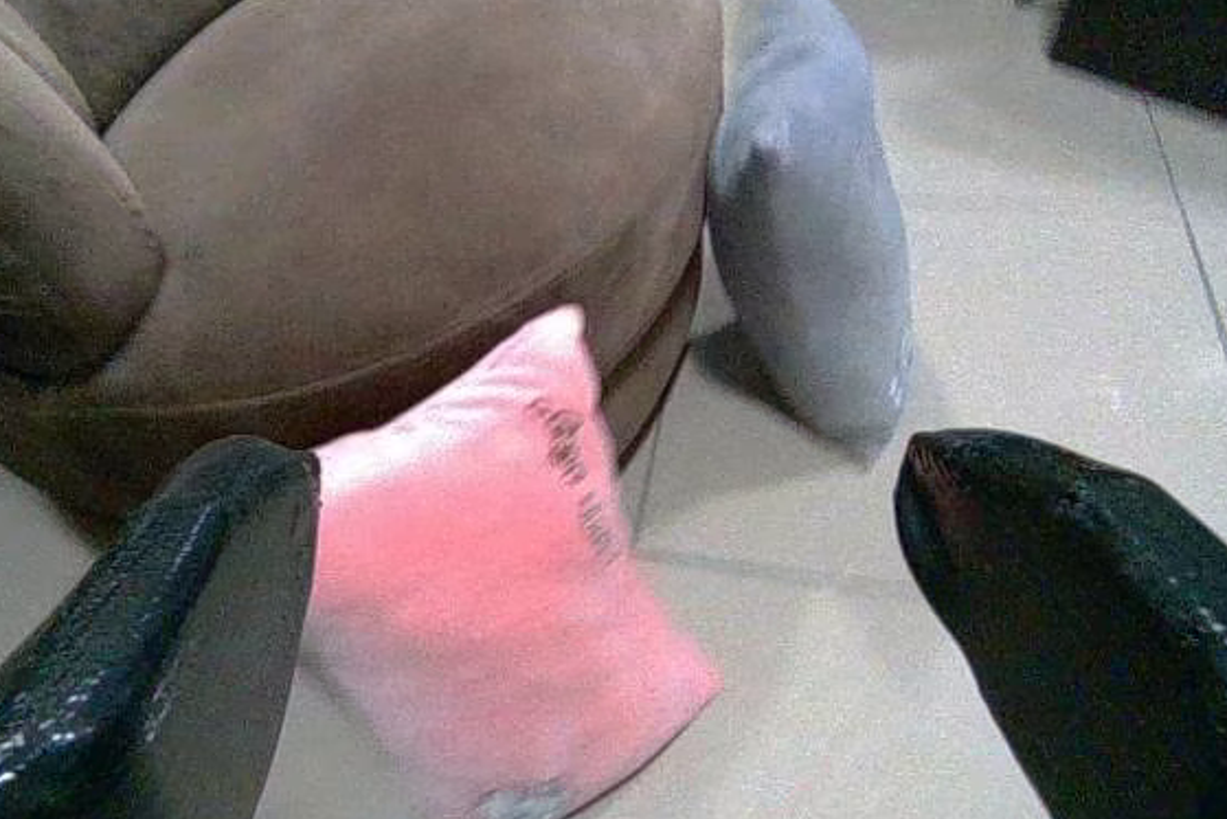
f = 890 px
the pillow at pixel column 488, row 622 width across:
8 inches
